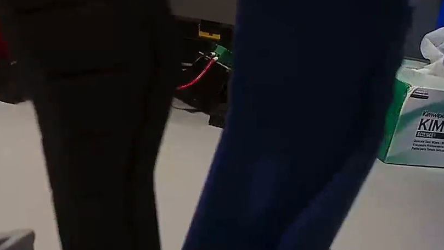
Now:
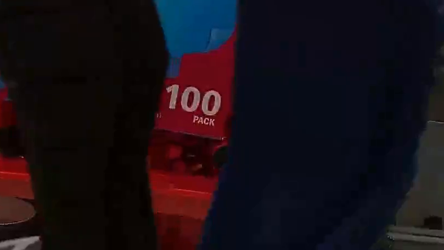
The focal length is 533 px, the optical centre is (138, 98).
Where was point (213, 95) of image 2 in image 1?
out of view
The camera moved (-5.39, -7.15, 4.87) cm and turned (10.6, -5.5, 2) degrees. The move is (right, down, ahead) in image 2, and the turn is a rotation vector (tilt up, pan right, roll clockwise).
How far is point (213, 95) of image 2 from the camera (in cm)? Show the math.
Match in image 1: out of view, so can't triangulate
Depth ≈ 35.6 cm
